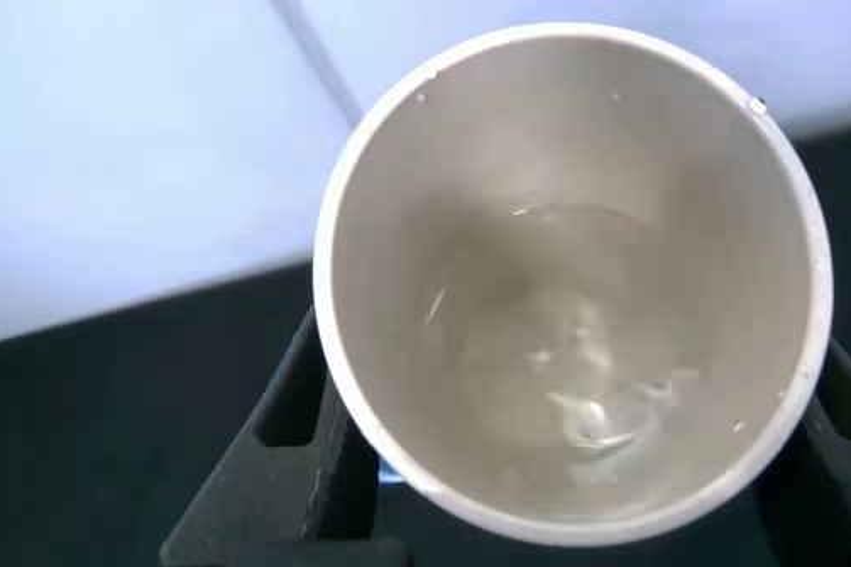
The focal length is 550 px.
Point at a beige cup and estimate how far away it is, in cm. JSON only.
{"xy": [574, 271], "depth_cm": 12.6}
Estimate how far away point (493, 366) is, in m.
0.127
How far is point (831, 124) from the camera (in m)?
0.372
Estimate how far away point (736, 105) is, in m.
0.080
